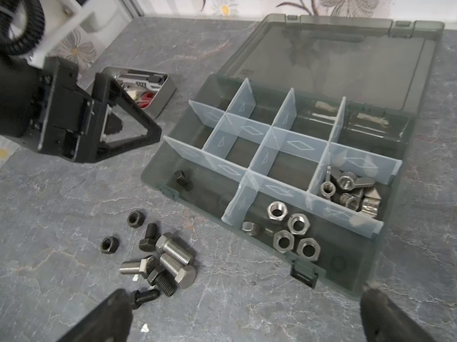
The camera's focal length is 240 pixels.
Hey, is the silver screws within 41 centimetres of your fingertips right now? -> Yes
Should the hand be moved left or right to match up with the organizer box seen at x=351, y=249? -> Right
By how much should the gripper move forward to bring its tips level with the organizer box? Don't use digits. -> Fourteen centimetres
